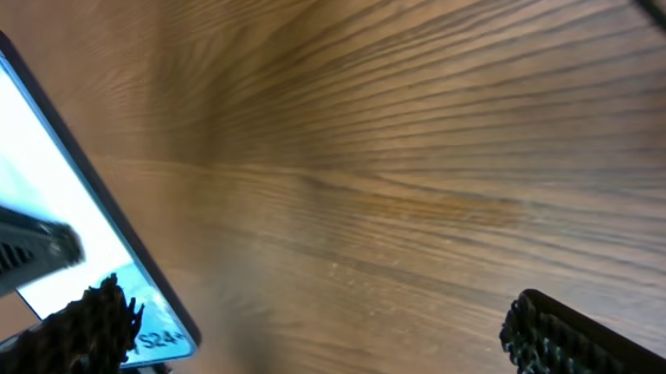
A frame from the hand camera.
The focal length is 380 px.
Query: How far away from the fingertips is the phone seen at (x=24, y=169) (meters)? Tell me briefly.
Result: About 0.130 m from the phone seen at (x=24, y=169).
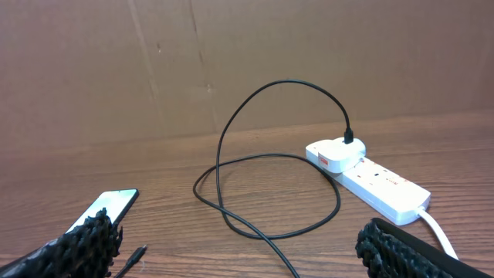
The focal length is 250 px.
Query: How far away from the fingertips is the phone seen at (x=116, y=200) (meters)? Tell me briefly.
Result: About 0.414 m from the phone seen at (x=116, y=200).
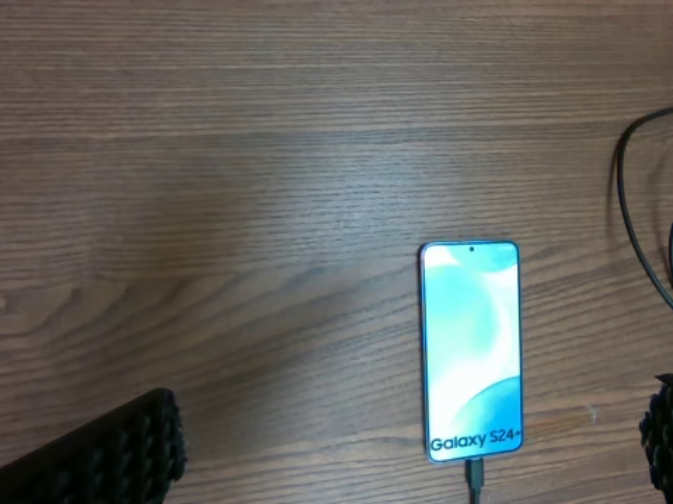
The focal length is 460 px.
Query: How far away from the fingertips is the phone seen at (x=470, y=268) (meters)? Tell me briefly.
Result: About 0.239 m from the phone seen at (x=470, y=268).
